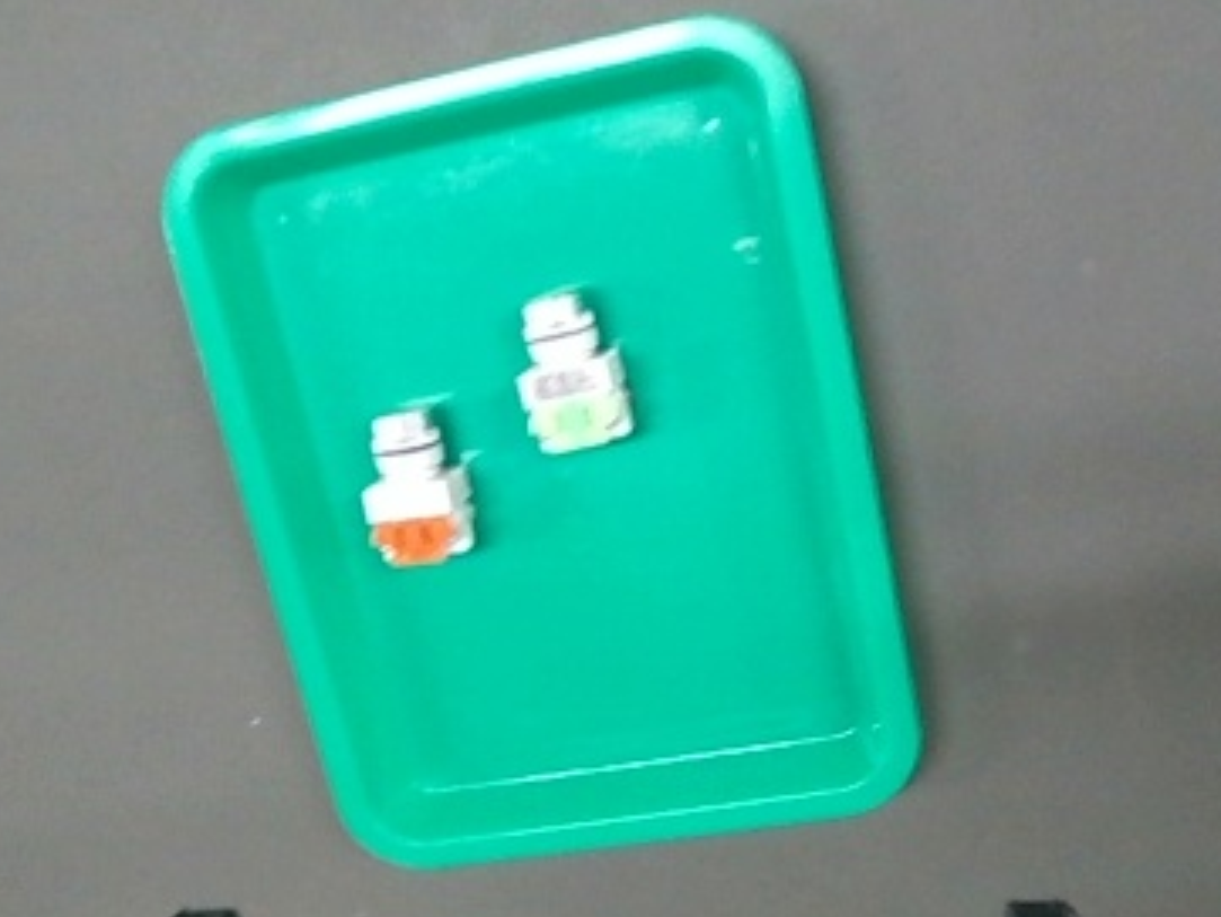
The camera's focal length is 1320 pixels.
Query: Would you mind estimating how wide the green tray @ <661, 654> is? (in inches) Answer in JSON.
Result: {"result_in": 10.4}
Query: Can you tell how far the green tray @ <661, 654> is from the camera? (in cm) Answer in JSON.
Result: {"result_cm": 58.4}
